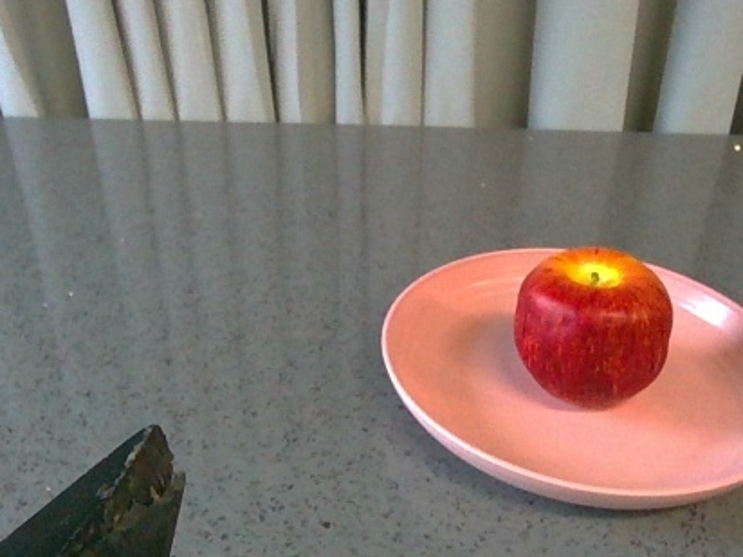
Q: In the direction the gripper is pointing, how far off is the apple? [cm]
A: 17.9 cm.
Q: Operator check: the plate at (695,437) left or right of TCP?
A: Right.
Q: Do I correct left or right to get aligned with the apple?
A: Right.
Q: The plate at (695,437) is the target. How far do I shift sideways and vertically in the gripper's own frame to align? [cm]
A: 12.5 cm right; 14.9 cm down.
